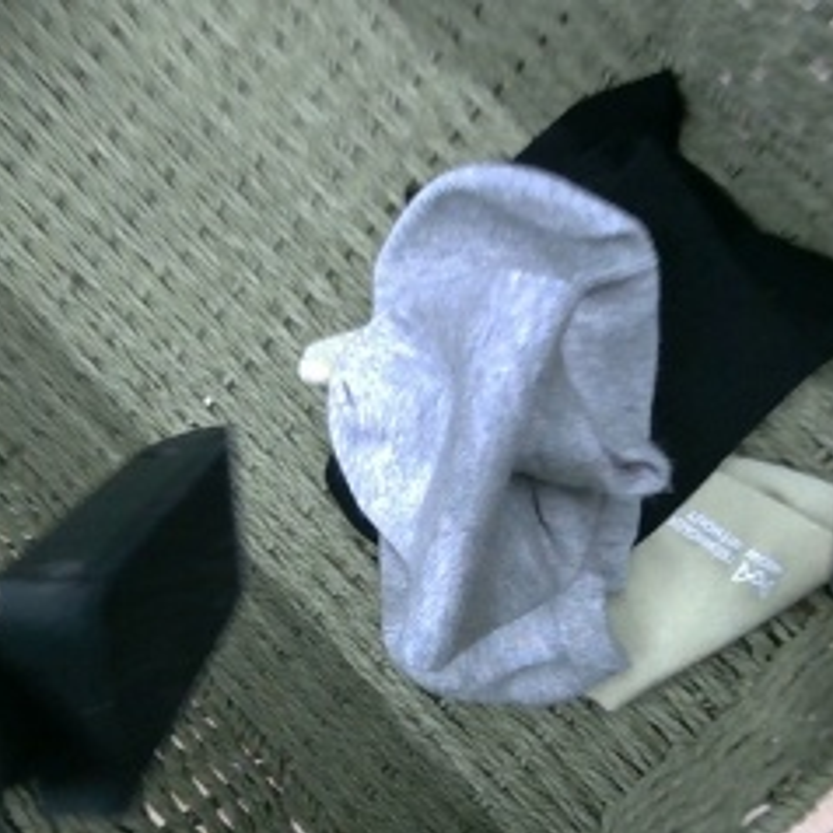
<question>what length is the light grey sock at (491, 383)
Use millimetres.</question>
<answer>About 140mm.</answer>
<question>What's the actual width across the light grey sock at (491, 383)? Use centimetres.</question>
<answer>About 8.3cm.</answer>
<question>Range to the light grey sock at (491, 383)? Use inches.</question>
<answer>About 5.5in.</answer>
